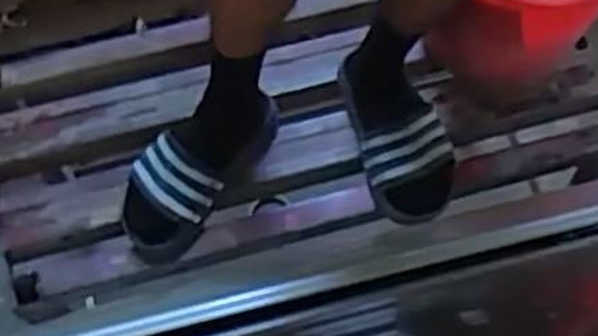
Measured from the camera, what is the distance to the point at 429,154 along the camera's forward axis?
44.98 inches

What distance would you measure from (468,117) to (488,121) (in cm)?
2.8

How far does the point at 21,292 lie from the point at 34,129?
8.97 inches

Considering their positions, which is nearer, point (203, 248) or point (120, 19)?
point (203, 248)

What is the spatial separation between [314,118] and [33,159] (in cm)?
37.6

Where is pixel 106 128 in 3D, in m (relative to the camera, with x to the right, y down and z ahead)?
(-0.258, -0.053, 1.196)

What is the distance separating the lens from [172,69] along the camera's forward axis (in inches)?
48.53

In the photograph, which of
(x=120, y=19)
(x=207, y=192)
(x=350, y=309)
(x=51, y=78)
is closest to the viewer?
(x=350, y=309)

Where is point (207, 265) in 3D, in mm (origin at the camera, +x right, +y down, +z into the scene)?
(-115, 123, 1139)

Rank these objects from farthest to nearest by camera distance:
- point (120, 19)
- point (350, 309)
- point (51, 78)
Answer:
point (120, 19)
point (51, 78)
point (350, 309)

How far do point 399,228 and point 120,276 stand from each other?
35.1 centimetres

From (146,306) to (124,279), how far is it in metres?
0.045

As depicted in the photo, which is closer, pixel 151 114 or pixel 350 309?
pixel 350 309

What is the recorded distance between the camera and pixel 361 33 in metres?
1.248

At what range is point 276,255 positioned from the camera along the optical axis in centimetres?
113.7

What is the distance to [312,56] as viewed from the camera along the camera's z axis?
122.9cm

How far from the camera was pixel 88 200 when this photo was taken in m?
1.143

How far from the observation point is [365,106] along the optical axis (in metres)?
1.119

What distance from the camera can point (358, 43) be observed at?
1253mm

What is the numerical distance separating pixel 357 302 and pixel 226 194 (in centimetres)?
47.0

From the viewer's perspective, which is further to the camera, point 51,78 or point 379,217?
point 51,78

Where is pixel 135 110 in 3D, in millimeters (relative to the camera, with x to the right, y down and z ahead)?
(-220, -77, 1200)

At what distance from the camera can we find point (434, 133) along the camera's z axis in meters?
1.142
